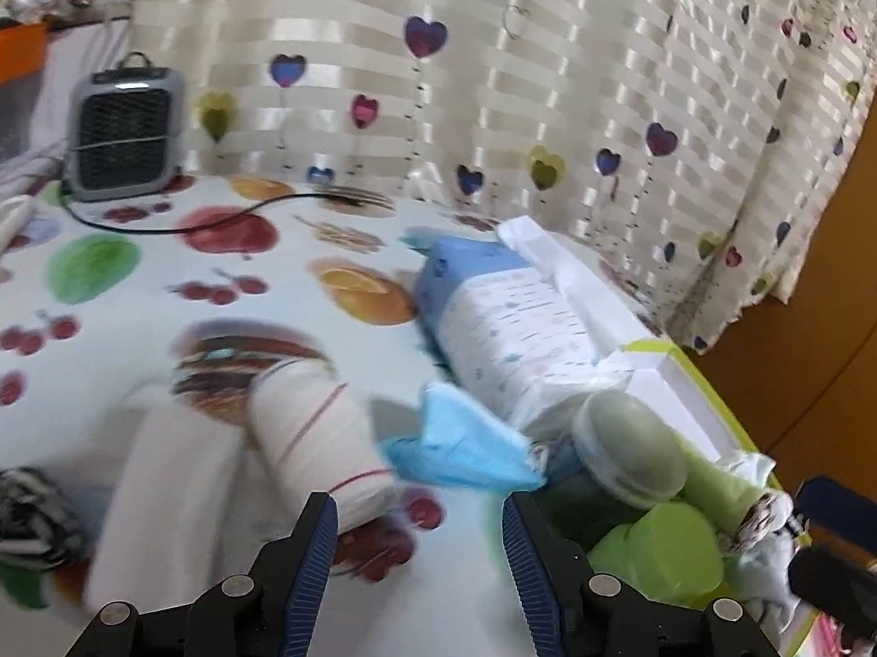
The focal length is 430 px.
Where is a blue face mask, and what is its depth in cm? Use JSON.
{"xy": [462, 447], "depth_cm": 17.8}
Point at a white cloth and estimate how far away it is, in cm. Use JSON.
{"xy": [160, 539], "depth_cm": 13.4}
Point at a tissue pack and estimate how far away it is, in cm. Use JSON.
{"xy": [513, 343], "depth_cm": 22.3}
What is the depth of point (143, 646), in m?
0.059
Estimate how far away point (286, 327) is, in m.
0.263
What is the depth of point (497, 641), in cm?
16.5
